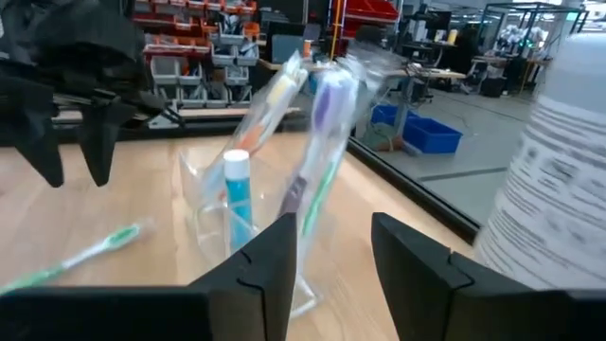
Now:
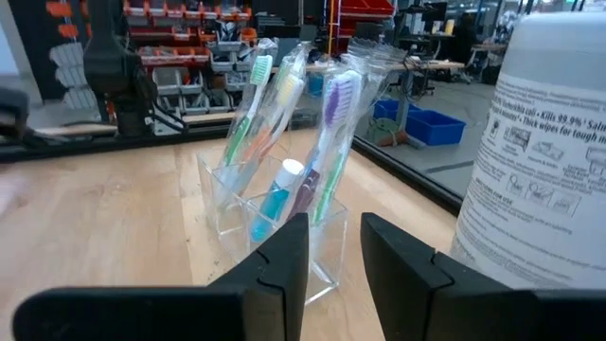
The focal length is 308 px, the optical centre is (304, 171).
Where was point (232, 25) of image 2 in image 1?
[235, 18]
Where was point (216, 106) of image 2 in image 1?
[213, 99]
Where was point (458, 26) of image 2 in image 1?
[461, 37]
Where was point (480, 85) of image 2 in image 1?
[478, 97]
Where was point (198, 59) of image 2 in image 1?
[198, 50]
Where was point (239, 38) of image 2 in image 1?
[241, 32]
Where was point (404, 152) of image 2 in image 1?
[400, 158]
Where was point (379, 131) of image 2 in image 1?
[375, 135]
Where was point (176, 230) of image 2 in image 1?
[165, 235]
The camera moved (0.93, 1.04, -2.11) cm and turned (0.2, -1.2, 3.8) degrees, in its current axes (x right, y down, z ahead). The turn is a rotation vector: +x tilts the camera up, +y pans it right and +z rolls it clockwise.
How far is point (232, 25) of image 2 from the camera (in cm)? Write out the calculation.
Match in image 1: (235, 18)
Lens distortion: small
With the camera's turn undone = (235, 18) rotated by (-0.2, 1.2, -3.8) degrees = (232, 25)
Parallax in x = 232 − 232 = 0 px, too small to triangulate
Depth by eye ≈ 198.1 cm
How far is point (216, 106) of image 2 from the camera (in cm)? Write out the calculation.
Match in image 1: (213, 99)
Lens distortion: small
With the camera's turn undone = (213, 99) rotated by (-0.2, 1.2, -3.8) degrees = (216, 106)
Parallax in x = 216 − 216 = 0 px, too small to triangulate
Depth by eye ≈ 214.8 cm
